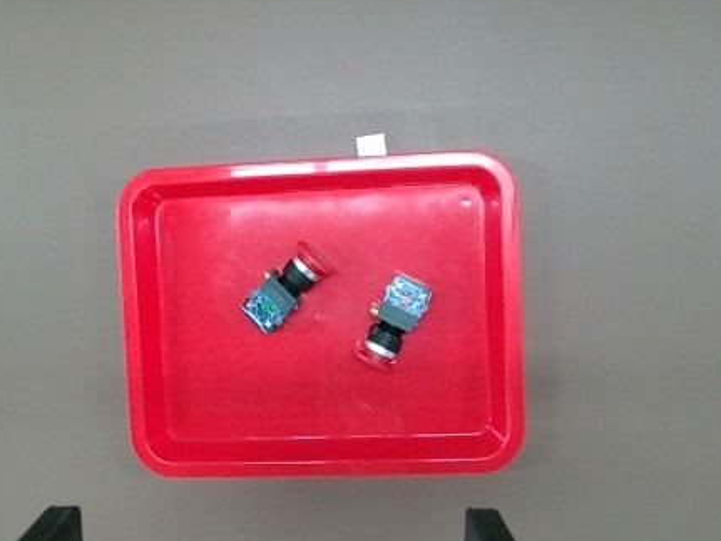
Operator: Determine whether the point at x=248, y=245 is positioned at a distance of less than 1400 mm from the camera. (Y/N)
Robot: Y
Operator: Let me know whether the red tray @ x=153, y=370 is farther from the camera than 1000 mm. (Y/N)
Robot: N
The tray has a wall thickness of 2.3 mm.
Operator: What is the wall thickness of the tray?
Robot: 2.3 mm
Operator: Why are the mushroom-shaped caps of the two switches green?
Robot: The mushroom-shaped caps of the two switches are red, not green.
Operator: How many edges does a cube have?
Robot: Twelve edges
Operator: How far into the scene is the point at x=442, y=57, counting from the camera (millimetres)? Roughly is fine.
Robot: ~552 mm
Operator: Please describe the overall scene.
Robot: A rectangular tray with rounded corners rests on a plain surface and holds two push-button switches lying on their sides. A small pale tag is visible at the far edge of the tray, and two dark gripper tips appear at the bottom of the view.
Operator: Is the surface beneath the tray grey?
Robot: Yes, the surface beneath the tray is grey.
